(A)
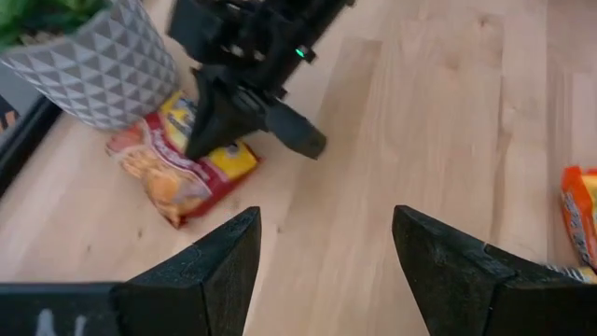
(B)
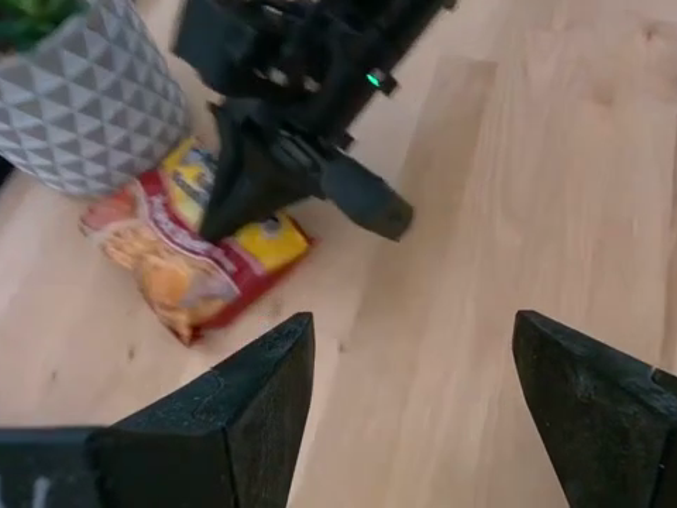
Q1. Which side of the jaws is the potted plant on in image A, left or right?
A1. left

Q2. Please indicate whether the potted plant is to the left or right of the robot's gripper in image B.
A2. left

